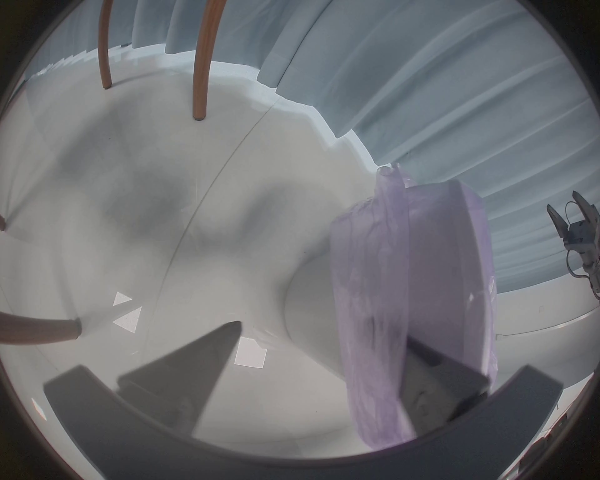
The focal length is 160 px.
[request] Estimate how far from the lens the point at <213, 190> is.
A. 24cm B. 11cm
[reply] A. 24cm
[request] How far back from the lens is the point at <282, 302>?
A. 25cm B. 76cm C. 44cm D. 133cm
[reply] A. 25cm
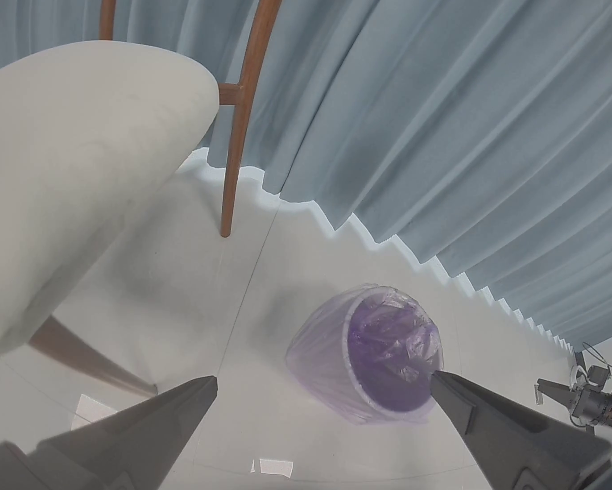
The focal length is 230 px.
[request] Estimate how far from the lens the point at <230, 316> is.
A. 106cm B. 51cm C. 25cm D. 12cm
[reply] B. 51cm
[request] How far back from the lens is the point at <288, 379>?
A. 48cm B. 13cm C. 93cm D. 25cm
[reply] A. 48cm
